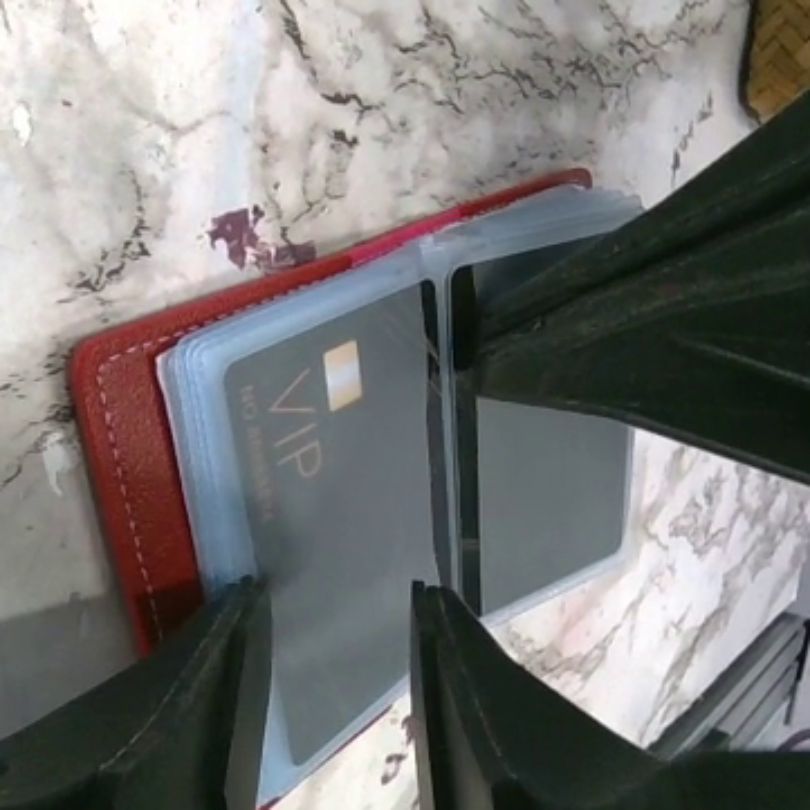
[request] Does the extended centerline of the gripper come within 0.03 metres of the grey VIP credit card at (333, 405)? (yes/no)
[reply] yes
[request] How far in the gripper's pointing direction does the grey VIP credit card at (333, 405) lie beyond the fingertips? Tell me briefly.
[reply] About 0.030 metres, forward only.
